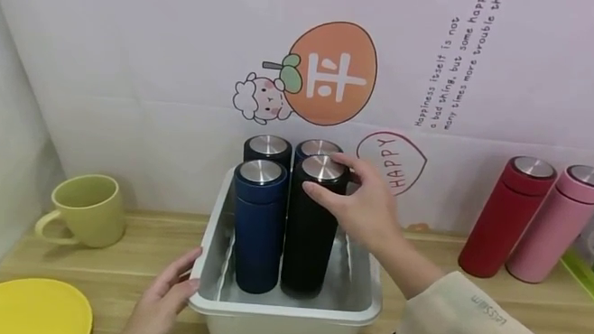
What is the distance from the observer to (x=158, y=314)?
1.358 ft

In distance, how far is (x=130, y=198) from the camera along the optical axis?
0.774m

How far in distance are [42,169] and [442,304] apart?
0.648 meters

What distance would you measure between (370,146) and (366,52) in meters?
0.164

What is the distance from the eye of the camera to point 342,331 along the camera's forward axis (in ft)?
1.639

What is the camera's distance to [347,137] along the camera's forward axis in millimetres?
662

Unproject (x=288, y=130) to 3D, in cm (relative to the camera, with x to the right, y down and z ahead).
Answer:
(-1.2, -6.0, 65.6)

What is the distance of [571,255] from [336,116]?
1.553 feet

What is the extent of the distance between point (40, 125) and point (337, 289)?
530 millimetres

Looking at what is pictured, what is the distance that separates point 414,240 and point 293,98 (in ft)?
1.166

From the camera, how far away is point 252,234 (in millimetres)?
558

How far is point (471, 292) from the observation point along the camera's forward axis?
14.03 inches

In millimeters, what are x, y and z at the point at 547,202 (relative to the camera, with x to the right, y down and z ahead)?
(356, 56, 599)

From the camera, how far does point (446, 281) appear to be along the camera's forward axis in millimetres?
373

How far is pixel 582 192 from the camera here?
567mm

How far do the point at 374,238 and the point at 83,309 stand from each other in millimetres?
404

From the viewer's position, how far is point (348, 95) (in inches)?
24.23

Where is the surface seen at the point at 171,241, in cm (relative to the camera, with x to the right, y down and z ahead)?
(-21.0, 14.0, 71.5)
